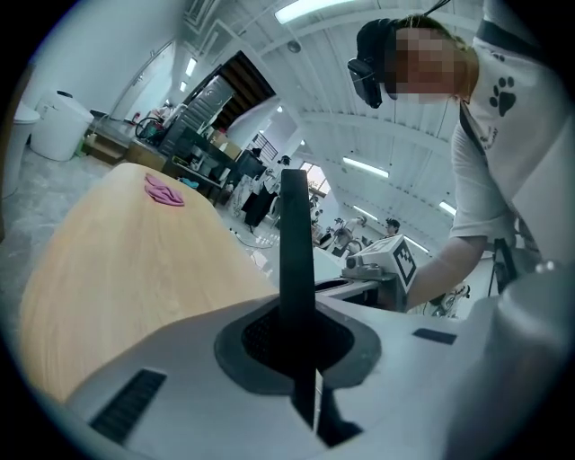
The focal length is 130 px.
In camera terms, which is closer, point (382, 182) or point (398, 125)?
point (398, 125)

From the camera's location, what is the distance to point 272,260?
1898 mm

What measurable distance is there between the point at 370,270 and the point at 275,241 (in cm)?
278.3

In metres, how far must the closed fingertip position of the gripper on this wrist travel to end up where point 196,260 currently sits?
0.282

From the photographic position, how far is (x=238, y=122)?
299.8 centimetres

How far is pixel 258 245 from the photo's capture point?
79.12 inches

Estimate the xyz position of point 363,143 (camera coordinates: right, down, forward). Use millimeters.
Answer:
(1596, -1912, 2511)

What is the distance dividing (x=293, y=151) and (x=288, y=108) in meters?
1.043

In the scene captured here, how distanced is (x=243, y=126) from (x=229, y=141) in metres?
1.178

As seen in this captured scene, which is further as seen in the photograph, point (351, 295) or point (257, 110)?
point (257, 110)

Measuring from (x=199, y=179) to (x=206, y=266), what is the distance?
82.21 inches

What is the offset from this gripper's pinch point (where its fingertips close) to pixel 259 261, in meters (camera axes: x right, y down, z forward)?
(-0.384, 0.327, 1.467)

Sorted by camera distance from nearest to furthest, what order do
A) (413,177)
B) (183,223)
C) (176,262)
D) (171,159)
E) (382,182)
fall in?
(176,262)
(183,223)
(171,159)
(413,177)
(382,182)

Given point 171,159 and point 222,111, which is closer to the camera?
point 171,159

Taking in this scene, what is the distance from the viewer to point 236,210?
2.514 meters

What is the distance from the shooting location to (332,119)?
2.164 metres

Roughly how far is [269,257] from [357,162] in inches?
113.78

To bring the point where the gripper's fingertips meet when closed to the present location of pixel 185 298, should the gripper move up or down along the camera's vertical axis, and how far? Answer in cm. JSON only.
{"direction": "down", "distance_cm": 6.0}

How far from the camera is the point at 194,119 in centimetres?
163.3

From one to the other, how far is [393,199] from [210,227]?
480.3 centimetres

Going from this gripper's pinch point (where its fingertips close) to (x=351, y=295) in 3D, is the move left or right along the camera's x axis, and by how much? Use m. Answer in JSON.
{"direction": "right", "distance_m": 0.058}

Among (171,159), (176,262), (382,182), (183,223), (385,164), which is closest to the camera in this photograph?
(176,262)

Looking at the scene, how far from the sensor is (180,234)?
30.4 centimetres

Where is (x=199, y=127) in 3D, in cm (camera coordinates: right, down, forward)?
(-158.4, -177.8, 176.3)

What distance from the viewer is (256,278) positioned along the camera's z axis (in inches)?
15.01

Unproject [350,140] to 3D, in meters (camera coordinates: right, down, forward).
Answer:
(1.383, -2.067, 2.683)

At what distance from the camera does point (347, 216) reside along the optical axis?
185.02 inches
